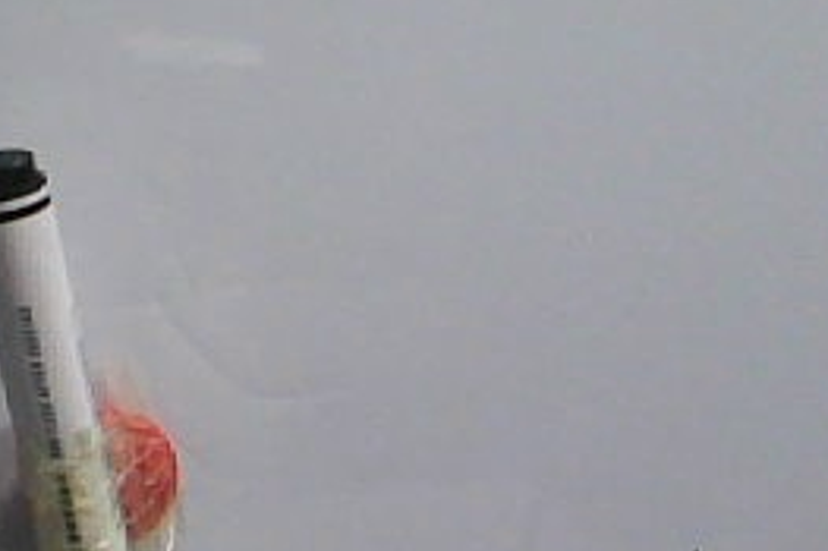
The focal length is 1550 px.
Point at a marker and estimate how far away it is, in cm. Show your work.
Pixel: (4, 190)
Endpoints: (22, 485), (108, 465)
Span in the image = √((108 - 22)² + (485 - 465)²) = 88 px
Real span ≈ 1.5 cm
Depth = focal length × real span / span in the image = 1550 × 1.5 / 88 = 26.4 cm
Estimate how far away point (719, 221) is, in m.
0.35
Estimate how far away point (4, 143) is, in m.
0.27
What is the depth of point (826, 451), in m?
0.39
